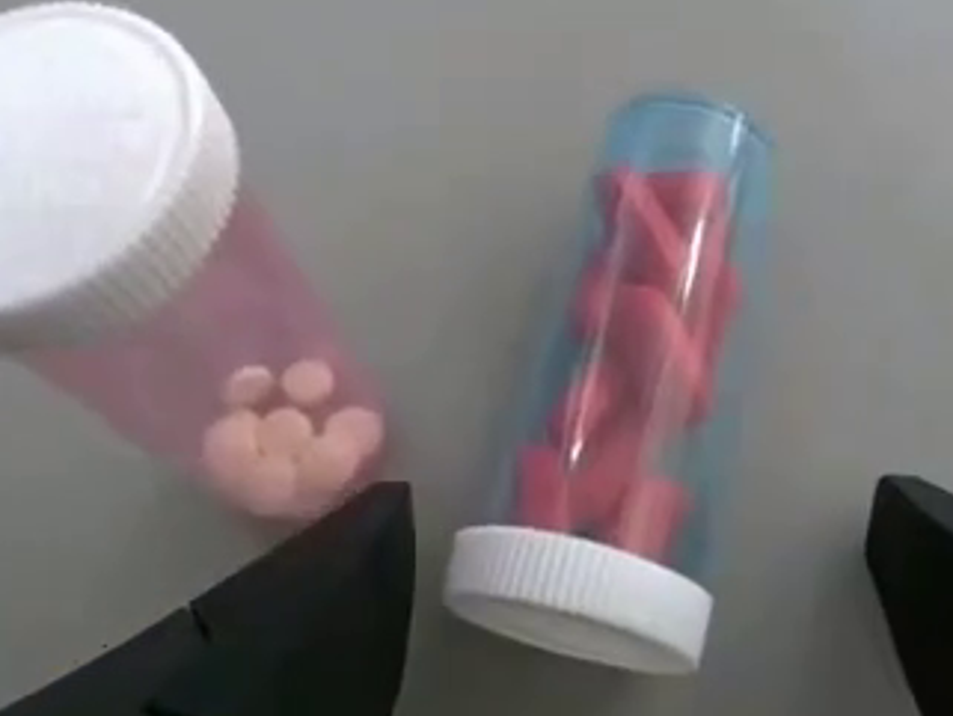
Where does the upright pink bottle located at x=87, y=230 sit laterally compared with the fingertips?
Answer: left: 40 millimetres
